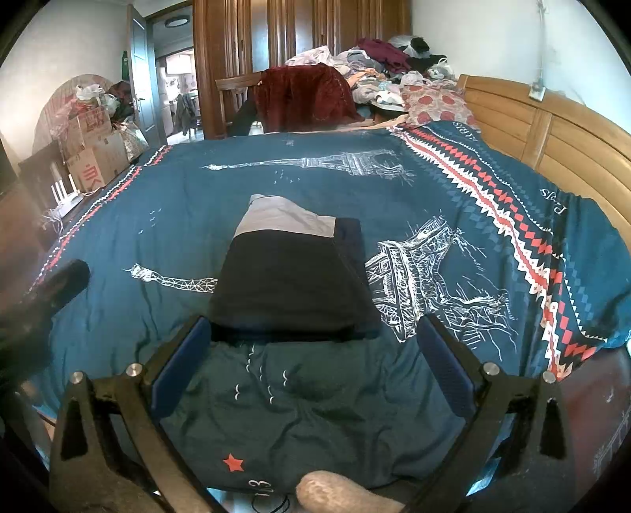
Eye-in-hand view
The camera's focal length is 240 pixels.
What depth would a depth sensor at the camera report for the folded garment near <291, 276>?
0.371 m
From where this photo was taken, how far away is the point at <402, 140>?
0.996 m
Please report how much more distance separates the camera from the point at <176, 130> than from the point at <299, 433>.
3.495 m
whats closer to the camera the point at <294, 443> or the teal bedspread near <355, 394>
The point at <294, 443>
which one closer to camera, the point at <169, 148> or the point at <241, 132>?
The point at <169, 148>
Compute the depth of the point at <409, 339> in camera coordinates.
0.306 m
